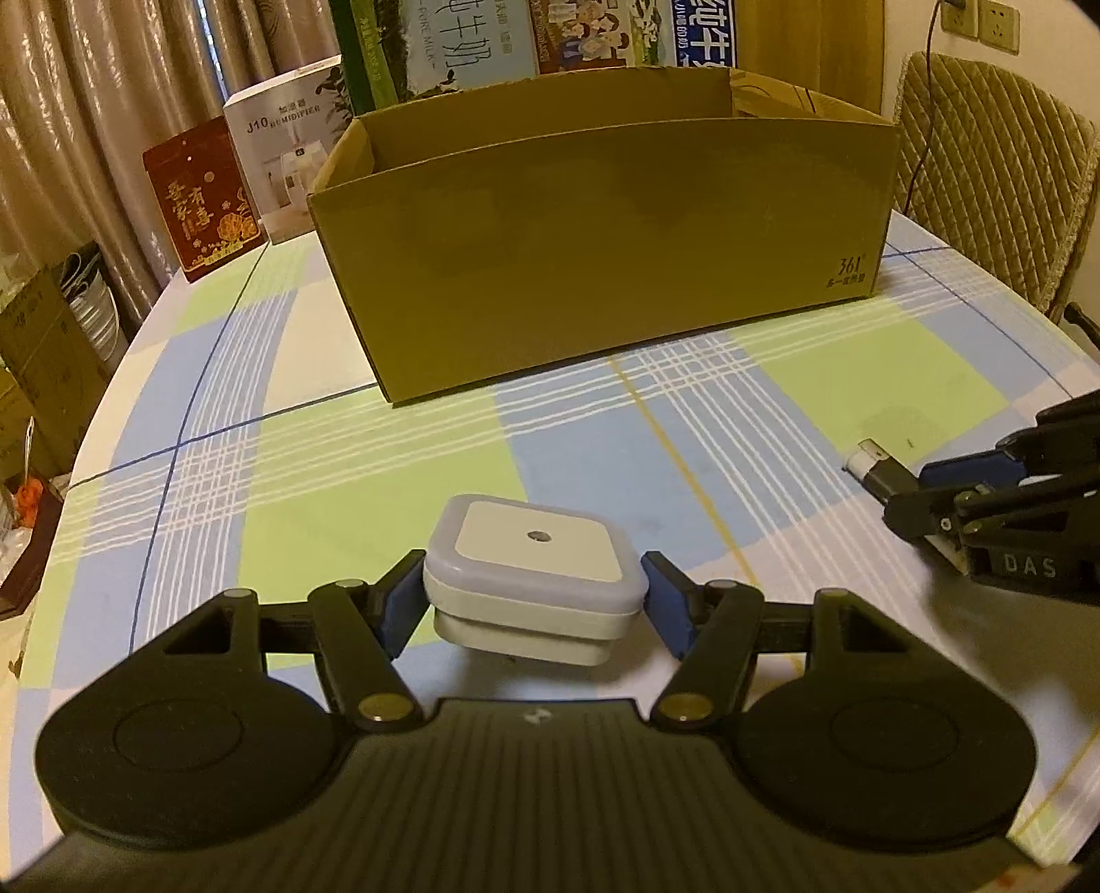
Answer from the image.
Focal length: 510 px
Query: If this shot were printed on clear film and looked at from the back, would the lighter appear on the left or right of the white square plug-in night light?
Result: left
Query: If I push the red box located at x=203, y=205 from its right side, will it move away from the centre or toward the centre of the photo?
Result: away from the centre
